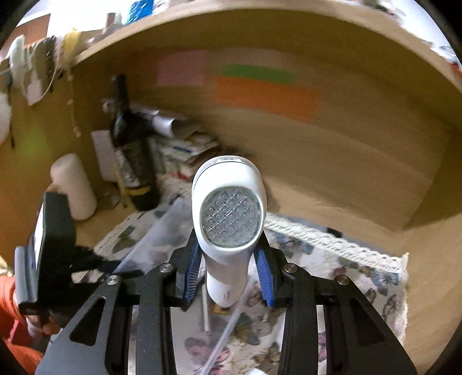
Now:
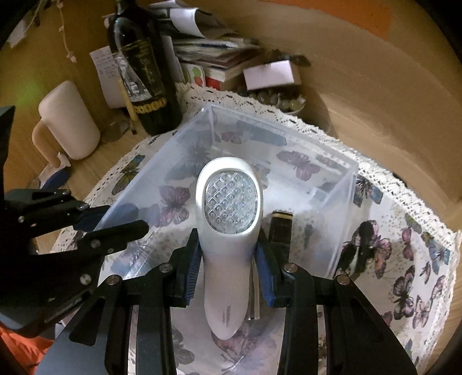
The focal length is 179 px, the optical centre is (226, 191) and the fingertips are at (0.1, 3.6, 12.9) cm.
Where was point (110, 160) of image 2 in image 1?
[107, 225]
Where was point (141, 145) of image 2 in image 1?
[132, 218]
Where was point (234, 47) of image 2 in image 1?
[198, 151]
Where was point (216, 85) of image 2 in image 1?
[186, 177]
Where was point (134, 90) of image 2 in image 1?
[127, 179]
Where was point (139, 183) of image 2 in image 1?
[139, 250]
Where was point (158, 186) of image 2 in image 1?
[148, 250]
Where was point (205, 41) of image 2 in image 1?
[178, 143]
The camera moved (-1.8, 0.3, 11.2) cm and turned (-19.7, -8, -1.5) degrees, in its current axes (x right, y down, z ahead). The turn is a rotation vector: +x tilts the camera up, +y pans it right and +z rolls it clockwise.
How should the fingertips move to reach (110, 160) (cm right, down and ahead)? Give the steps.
In image 1: (107, 225)
Lens distortion: too large to triangulate
Depth ≈ 25.7 cm
Right of the camera ≈ -20.0 cm
Down from the camera ≈ -5.4 cm
Offset = (right, down, depth) - fingertips = (-20.0, -5.4, 25.7) - (0.1, 3.6, 12.9) = (-20.1, -9.0, 12.8) cm
Would the fingertips close on that exact spot? no
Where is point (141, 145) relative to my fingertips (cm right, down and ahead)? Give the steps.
In image 1: (132, 218)
Lens distortion: too large to triangulate
Depth ≈ 25.9 cm
Right of the camera ≈ -13.6 cm
Down from the camera ≈ -7.4 cm
Offset = (right, down, depth) - fingertips = (-13.6, -7.4, 25.9) - (0.1, 3.6, 12.9) = (-13.7, -11.0, 13.0) cm
Would the fingertips close on that exact spot? no
